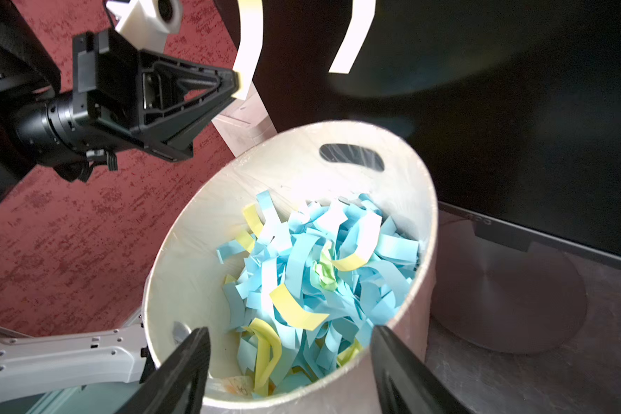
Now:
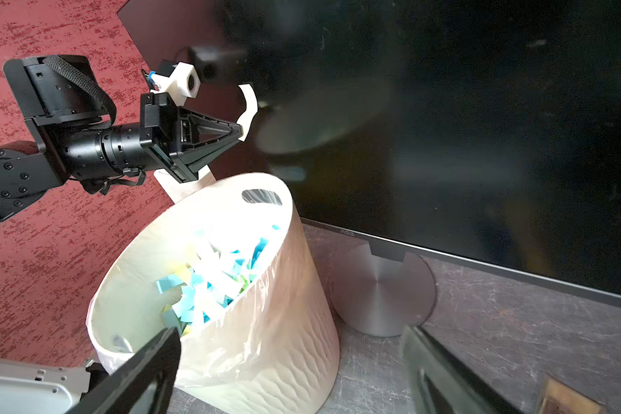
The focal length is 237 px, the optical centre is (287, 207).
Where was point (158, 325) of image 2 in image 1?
[219, 300]
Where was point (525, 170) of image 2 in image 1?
out of view
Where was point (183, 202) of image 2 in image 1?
[245, 155]
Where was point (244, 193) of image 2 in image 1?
[324, 147]
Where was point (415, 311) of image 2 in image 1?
[551, 329]
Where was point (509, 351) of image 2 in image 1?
out of view
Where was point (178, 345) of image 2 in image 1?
on the gripper
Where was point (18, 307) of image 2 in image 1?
[94, 244]
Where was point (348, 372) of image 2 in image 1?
hidden
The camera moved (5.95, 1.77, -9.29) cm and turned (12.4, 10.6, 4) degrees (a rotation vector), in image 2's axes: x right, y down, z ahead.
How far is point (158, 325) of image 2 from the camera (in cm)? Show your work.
In image 1: (219, 300)
Lens distortion: small, but non-square pixels can throw off triangulation
Depth ≈ 34.1 cm
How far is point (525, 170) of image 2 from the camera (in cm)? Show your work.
In image 1: out of view, so can't triangulate
Depth ≈ 19.3 cm
